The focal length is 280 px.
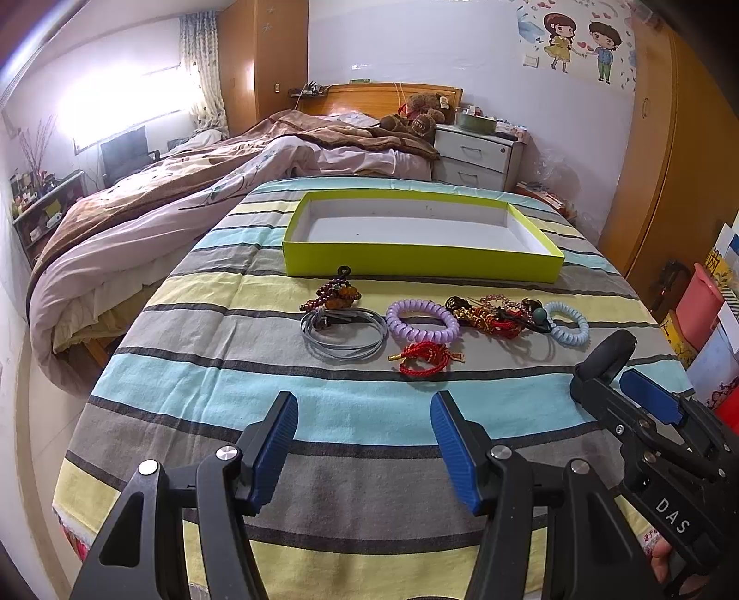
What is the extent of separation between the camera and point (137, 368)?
15.9cm

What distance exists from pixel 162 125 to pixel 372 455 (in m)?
3.112

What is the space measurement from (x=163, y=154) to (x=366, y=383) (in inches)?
115.55

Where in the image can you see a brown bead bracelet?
(335, 296)

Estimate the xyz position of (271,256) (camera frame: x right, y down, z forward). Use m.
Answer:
(-0.096, -0.067, 0.270)

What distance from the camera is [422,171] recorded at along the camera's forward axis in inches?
47.85

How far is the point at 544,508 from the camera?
0.346 ft

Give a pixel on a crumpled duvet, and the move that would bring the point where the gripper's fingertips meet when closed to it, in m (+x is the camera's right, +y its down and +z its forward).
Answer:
(183, 191), offset (-0.541, -0.424, 0.515)

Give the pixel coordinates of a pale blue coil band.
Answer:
(568, 323)

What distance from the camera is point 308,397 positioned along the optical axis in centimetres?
16.1

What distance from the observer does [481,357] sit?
0.187 m

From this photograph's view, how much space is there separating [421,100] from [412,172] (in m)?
0.583

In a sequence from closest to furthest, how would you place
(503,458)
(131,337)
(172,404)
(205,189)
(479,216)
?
1. (503,458)
2. (172,404)
3. (131,337)
4. (479,216)
5. (205,189)

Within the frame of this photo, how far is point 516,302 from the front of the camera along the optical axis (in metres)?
0.216

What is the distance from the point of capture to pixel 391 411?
0.156 m

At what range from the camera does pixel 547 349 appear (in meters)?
0.192

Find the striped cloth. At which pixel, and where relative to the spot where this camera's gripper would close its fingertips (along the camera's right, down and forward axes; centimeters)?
(324, 416), offset (-2.4, 1.7, 2.1)

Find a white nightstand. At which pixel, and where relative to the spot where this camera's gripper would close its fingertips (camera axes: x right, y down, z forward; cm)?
(476,155), offset (52.2, -83.3, 97.6)

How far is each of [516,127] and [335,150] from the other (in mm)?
1047

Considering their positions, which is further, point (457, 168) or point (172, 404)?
point (457, 168)

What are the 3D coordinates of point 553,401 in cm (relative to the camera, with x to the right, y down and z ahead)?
(12.6, 5.3, 15.6)

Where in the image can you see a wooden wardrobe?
(670, 162)

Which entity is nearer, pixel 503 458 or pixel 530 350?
pixel 503 458
